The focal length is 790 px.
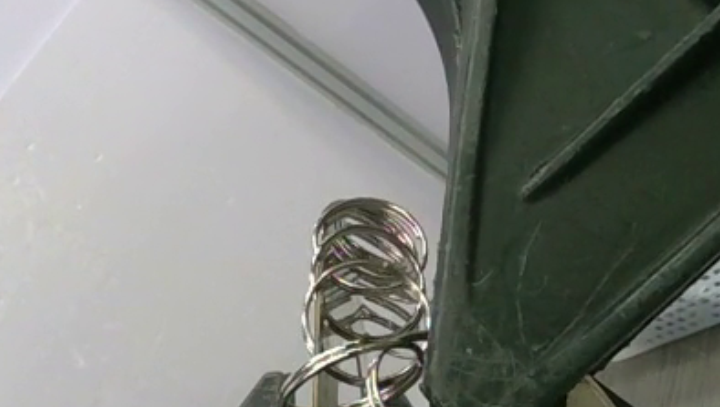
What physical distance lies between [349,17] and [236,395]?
417 millimetres

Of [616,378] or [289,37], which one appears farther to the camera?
[289,37]

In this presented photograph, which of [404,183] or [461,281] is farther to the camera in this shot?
[404,183]

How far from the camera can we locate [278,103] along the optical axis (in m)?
0.911

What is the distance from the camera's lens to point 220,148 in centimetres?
85.9

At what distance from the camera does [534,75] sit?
4.72 inches

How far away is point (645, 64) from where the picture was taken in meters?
0.120

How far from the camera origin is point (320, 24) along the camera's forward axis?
899mm

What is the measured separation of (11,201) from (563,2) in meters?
0.712

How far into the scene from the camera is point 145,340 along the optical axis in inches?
29.84

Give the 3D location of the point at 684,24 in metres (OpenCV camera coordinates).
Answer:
(0.048, -0.026, 0.123)

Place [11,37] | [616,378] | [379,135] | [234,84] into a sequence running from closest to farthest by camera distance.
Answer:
1. [616,378]
2. [11,37]
3. [234,84]
4. [379,135]

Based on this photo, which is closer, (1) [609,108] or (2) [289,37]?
(1) [609,108]

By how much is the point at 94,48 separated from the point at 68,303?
0.877ft

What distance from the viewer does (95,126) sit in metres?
0.799

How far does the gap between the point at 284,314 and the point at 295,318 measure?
1.3cm

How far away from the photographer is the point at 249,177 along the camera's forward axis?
2.836 ft

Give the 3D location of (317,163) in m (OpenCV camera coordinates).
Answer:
(-0.050, -0.044, 0.910)

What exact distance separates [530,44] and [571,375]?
5.0cm

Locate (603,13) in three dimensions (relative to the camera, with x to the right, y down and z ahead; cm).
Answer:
(3.7, -2.8, 12.4)

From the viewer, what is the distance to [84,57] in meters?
0.815

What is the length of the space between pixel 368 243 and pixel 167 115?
723 millimetres

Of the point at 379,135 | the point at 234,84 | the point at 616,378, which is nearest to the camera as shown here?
the point at 616,378
